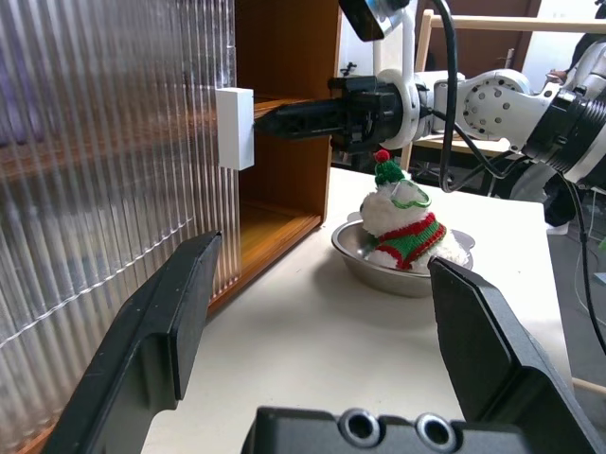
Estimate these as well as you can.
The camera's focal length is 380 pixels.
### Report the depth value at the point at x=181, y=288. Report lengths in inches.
Approximately 3.0 inches.

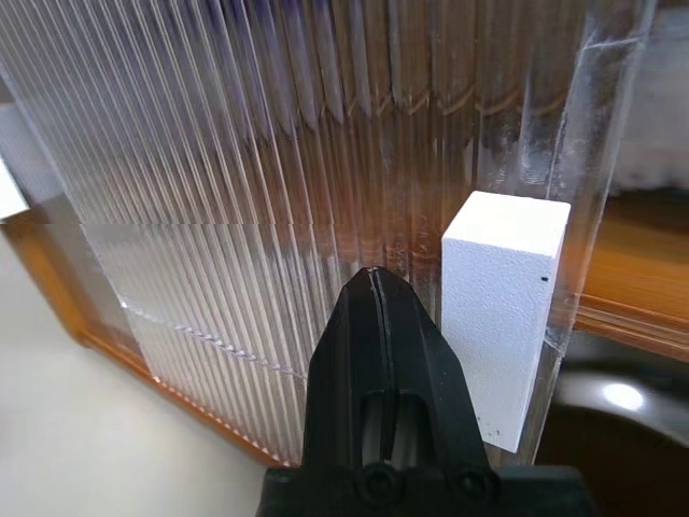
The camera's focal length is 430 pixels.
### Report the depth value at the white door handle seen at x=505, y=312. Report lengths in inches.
Approximately 3.3 inches.

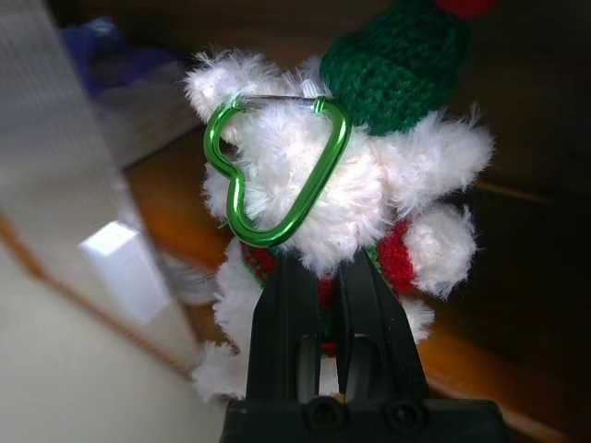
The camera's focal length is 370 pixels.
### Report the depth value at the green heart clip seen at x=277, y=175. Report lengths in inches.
Approximately 3.5 inches.

